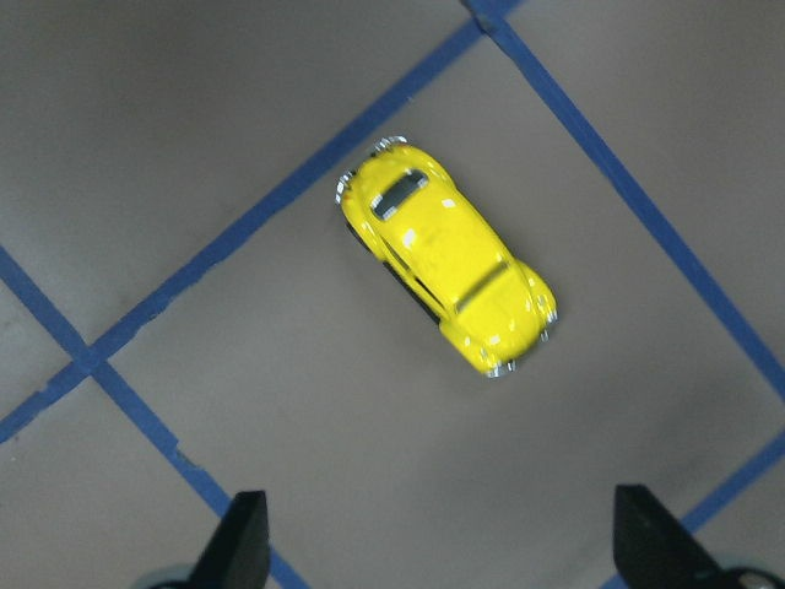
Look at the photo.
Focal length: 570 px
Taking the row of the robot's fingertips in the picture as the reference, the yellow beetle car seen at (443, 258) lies above it.
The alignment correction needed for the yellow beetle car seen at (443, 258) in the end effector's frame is 1 cm right and 7 cm up.
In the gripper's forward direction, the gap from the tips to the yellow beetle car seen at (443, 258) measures 8 cm.
